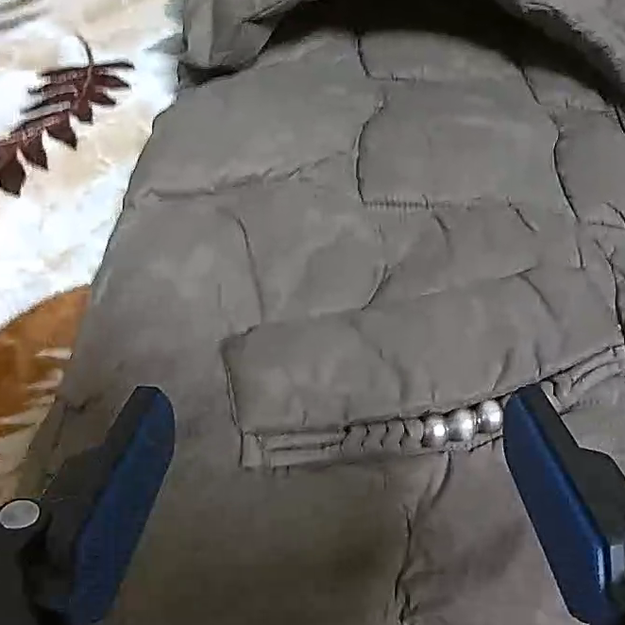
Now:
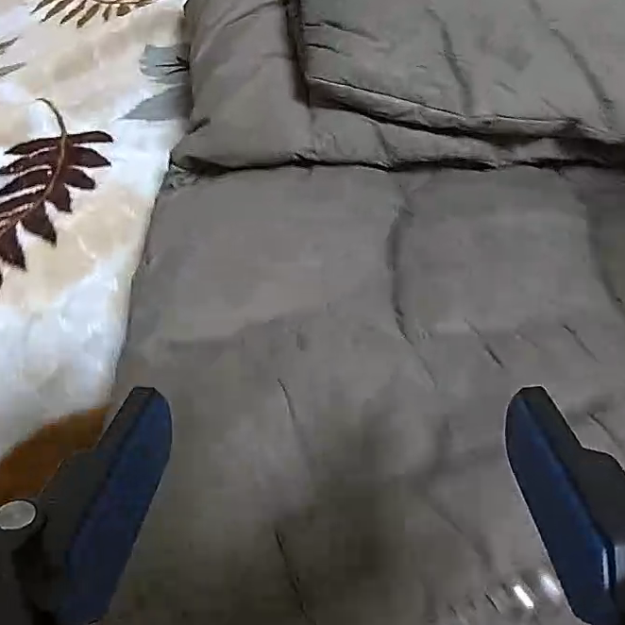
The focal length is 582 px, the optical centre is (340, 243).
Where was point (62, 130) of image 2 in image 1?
[90, 60]
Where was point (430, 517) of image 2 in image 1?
[381, 373]
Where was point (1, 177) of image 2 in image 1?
[32, 97]
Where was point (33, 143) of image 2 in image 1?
[63, 70]
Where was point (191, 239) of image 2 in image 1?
[193, 136]
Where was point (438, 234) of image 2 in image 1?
[415, 141]
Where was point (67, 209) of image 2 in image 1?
[89, 121]
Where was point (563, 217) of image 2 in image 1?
[538, 137]
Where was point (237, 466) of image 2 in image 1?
[210, 316]
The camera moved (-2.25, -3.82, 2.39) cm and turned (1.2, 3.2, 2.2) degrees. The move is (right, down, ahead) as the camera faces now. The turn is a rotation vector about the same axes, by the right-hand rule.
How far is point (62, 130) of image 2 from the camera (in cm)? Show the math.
Match in image 1: (90, 60)
Lens distortion: too large to triangulate
Estimated depth ≈ 29.7 cm
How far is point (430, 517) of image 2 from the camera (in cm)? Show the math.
Match in image 1: (381, 373)
Lens distortion: too large to triangulate
Estimated depth ≈ 16.3 cm
